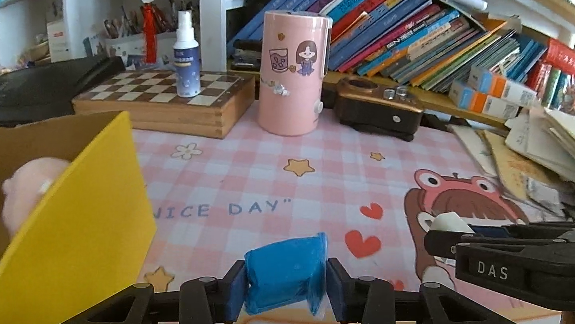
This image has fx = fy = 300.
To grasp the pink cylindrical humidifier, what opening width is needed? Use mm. 81 mm
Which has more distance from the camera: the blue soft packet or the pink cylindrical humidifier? the pink cylindrical humidifier
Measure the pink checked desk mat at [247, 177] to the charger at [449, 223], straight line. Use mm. 208 mm
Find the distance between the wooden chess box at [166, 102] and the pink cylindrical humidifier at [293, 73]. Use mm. 170 mm
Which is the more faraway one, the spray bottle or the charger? the spray bottle
